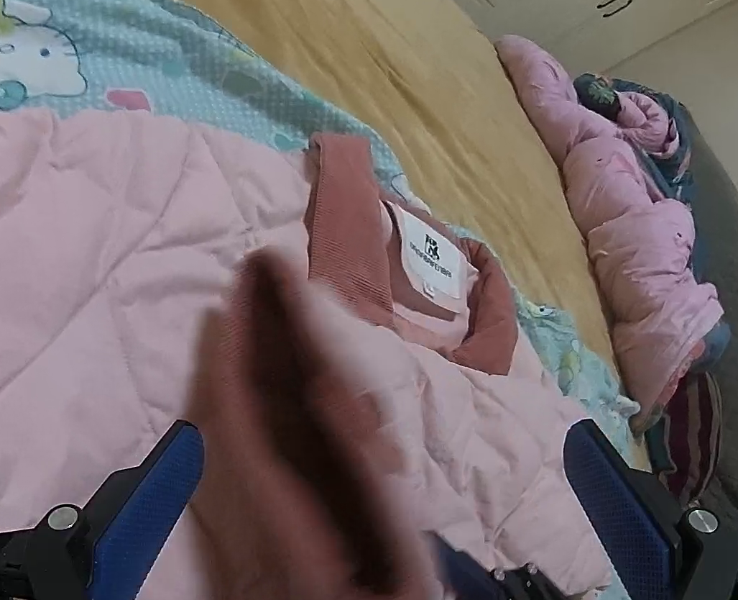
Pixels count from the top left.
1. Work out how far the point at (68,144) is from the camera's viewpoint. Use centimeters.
around 15.6cm
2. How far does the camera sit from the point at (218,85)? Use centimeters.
around 27.4cm
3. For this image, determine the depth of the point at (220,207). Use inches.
around 8.1in
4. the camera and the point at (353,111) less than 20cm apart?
no
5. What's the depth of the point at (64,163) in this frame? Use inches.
around 6.0in
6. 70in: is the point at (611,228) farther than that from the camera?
no
